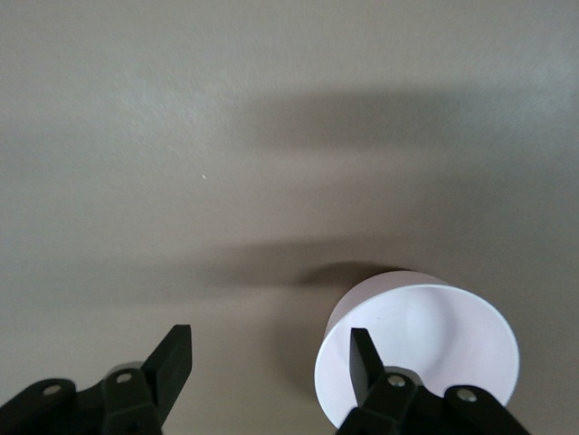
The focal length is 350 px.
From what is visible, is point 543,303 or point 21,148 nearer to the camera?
point 21,148

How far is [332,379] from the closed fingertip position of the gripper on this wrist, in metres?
0.070

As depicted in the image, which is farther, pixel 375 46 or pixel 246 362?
pixel 246 362

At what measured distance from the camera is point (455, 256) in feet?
0.738

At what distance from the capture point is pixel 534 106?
0.657ft

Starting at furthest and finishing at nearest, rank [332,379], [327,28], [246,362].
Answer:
[246,362], [332,379], [327,28]

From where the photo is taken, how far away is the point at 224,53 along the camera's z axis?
0.635 ft

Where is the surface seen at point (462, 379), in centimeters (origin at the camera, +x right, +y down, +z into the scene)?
(10.7, 9.9, 21.9)

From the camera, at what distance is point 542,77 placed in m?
0.196

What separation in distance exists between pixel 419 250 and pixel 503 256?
0.181ft

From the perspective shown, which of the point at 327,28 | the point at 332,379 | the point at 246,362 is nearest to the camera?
the point at 327,28

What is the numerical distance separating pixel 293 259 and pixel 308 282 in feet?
0.061

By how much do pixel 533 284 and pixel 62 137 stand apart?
310 millimetres

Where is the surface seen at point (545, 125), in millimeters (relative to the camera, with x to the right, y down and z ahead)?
(148, -56, 203)

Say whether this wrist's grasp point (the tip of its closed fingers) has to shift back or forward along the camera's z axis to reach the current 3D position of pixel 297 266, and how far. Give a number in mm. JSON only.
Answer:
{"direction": "forward", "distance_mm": 63}

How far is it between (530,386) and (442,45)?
0.241 m

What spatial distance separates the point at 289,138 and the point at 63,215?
15.0 centimetres

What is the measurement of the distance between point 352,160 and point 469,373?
0.493ft

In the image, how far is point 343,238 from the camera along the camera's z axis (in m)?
0.222

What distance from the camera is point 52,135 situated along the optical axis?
0.676ft

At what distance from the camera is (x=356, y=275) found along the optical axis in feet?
0.750

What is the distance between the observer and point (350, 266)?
0.227 m

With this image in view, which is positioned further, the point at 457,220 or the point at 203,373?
the point at 203,373

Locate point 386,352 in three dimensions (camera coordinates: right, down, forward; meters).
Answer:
(0.064, 0.089, 0.237)

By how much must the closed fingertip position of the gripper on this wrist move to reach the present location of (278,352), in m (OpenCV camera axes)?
(0.000, 0.029, 0.081)

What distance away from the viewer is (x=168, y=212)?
0.717ft

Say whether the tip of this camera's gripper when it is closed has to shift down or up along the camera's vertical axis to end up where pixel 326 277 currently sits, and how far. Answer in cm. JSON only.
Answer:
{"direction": "up", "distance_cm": 2.6}
